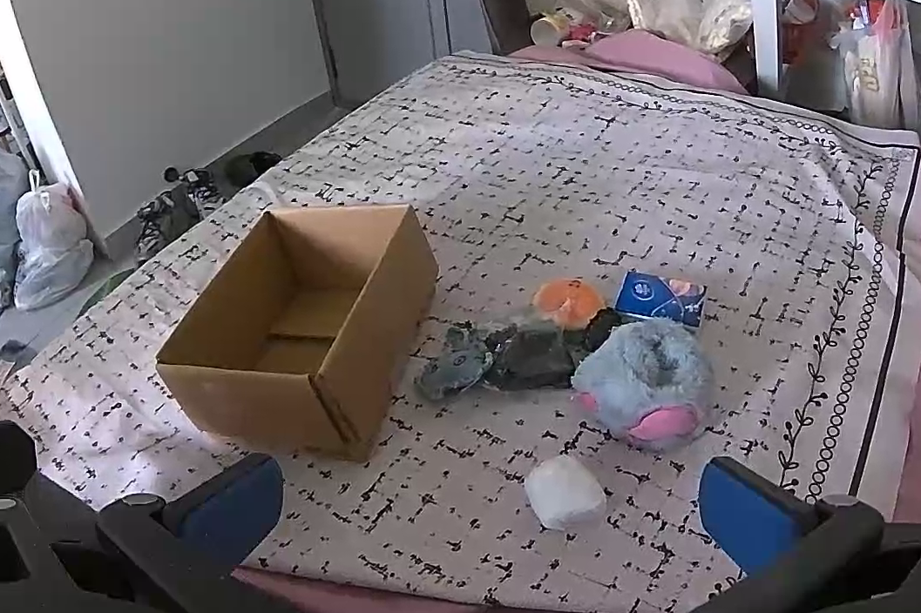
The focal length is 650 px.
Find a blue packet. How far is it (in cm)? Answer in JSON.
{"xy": [660, 296], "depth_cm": 51.5}
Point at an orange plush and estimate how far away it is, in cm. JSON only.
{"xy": [568, 300], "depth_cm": 51.6}
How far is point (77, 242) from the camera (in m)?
1.425
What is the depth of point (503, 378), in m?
0.475
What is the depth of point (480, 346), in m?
0.510
